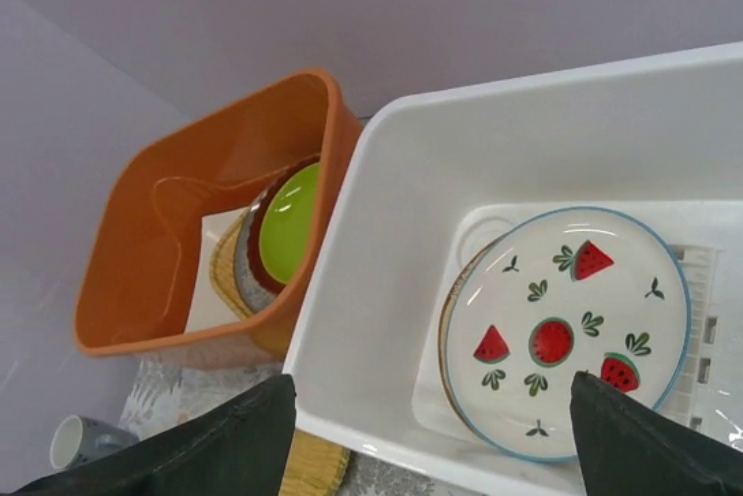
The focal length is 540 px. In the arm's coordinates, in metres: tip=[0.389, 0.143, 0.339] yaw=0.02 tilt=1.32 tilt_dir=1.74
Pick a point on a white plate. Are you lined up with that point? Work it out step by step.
White plate: pixel (581, 290)
Going straight down, the gripper lands at: (652, 486)
Gap right in the picture ≈ -0.024 m
Gap up in the picture ≈ 0.148 m
Picture right, in the arm's axes = (cos(yaw), sin(yaw)) = (cos(0.02), sin(0.02)) = (1.000, 0.020)
Picture up, in the arm's axes = (-sin(yaw), cos(yaw)) = (-0.020, 1.000)
Move = gap right × picture right + gap up × picture up = -0.024 × (1.000, 0.020) + 0.148 × (-0.020, 1.000) = (-0.027, 0.148) m
New position = tip + move = (0.389, 0.143) + (-0.027, 0.148) = (0.362, 0.291) m
Length of the move = √((-0.027)² + 0.148²) = 0.150 m
Lined up (within 0.02 m)? 0.150 ≥ 0.02, so no
